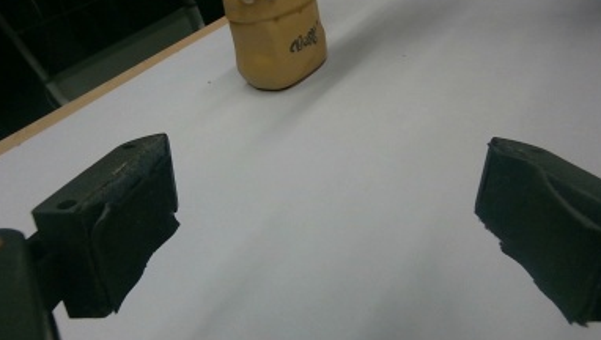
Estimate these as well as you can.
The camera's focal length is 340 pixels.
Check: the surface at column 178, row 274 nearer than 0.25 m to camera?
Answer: yep
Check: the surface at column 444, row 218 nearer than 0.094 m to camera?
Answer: nope
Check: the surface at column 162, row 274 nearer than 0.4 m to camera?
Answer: yep
